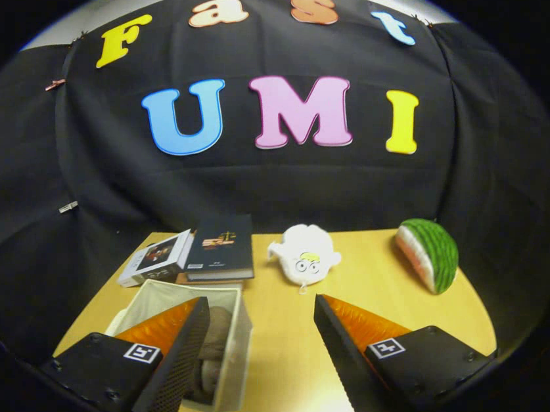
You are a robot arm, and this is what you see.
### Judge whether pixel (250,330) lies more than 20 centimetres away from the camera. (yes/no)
Yes.

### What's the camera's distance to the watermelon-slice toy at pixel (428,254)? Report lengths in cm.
It's roughly 45.8 centimetres from the lens.

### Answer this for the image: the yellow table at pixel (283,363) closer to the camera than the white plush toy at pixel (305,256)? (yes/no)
Yes.

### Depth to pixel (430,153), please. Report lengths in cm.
79.6 centimetres.

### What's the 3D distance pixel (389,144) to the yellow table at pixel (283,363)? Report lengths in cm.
About 92.1 centimetres apart.

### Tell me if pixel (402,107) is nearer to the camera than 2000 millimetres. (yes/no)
Yes.

